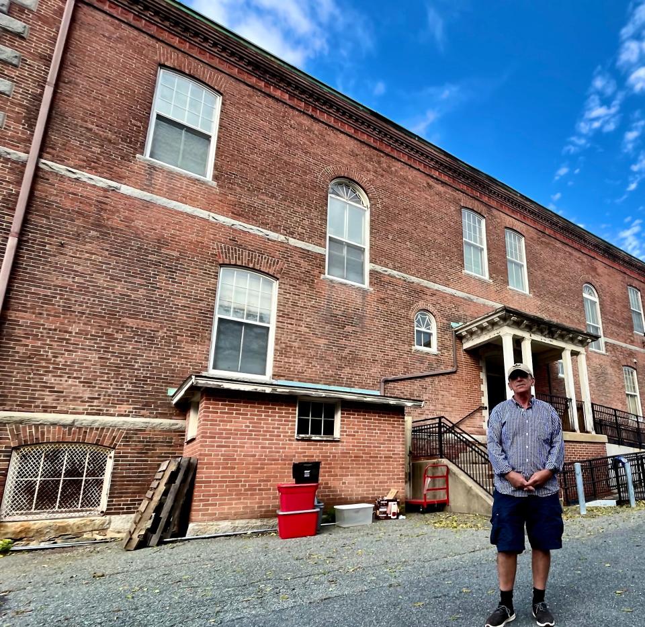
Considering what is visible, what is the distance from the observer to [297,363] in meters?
10.0

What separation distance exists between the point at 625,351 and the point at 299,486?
17164mm

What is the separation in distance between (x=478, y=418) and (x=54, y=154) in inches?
466

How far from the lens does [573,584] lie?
391 centimetres

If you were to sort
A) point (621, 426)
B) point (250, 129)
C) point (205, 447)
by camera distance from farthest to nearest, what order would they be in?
point (621, 426), point (250, 129), point (205, 447)

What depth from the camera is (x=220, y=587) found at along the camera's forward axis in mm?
4180

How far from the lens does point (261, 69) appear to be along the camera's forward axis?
11.5m

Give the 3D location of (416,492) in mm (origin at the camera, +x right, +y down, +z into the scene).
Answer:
(2028, 3867, 9797)

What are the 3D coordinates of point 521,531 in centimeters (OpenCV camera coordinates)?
(137, 150, 311)

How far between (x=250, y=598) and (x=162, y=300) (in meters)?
6.22

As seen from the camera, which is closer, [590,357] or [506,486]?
[506,486]

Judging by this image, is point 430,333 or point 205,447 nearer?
point 205,447

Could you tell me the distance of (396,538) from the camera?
634 cm

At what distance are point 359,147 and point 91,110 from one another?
6.96 meters

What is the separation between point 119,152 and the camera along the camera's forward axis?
916cm

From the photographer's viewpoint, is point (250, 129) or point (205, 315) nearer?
point (205, 315)

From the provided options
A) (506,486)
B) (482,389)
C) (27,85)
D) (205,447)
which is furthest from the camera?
(482,389)

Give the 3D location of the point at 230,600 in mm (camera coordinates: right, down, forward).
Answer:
(-773, 2401, 3789)

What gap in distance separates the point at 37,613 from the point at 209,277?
21.8 ft

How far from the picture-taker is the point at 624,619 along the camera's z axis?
3.10 meters

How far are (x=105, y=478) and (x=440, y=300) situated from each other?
945 cm

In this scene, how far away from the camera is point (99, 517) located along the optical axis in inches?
290

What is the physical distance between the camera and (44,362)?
7.54 m
